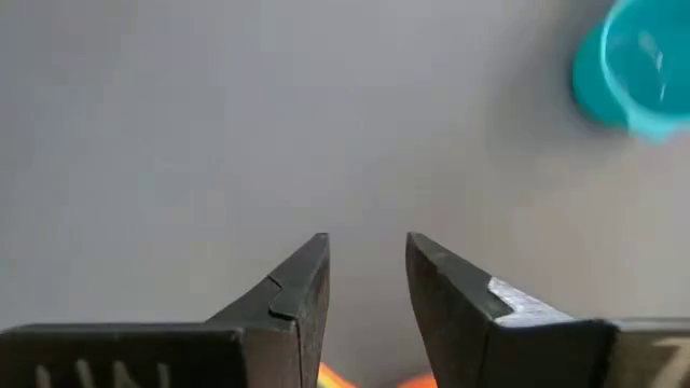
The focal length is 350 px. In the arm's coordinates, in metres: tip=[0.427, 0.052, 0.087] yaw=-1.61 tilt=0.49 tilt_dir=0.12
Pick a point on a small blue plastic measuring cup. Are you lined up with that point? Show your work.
Small blue plastic measuring cup: at (631, 69)
Going straight down, the gripper lands at: (375, 249)
Error right in the picture ≈ 0.133 m
Error up in the picture ≈ 0.093 m
Picture right, in the arm's axes = (cos(yaw), sin(yaw)) = (cos(-1.61), sin(-1.61)) = (-0.039, -0.999)
Picture up, in the arm's axes = (-sin(yaw), cos(yaw)) = (0.999, -0.039)
Move = error right · picture right + error up · picture up = 0.133 · (-0.039, -0.999) + 0.093 · (0.999, -0.039) = (0.088, -0.136) m
Goal = tip + move = (0.427, 0.052) + (0.088, -0.136) = (0.515, -0.084) m
Length of the move = √(0.088² + (-0.136)²) = 0.162 m
Lined up (within 0.02 m)? 0.162 ≥ 0.02, so no
